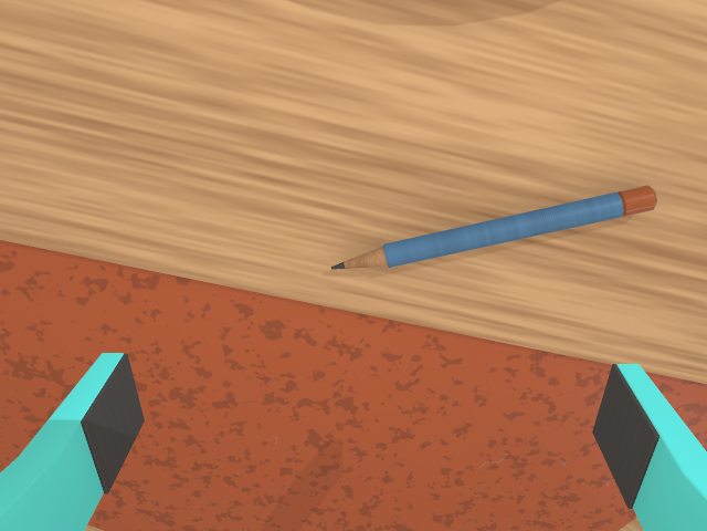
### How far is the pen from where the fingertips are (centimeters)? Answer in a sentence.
I'd put it at 8.5 centimeters.

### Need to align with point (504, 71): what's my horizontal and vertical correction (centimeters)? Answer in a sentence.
Move the gripper 3.9 centimeters to the right and 5.4 centimeters up.

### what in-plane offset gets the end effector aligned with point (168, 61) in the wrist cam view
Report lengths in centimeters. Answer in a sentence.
6.0 centimeters to the left and 5.7 centimeters up should do it.

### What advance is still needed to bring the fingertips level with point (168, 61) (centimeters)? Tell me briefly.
Close to 7.7 centimeters.

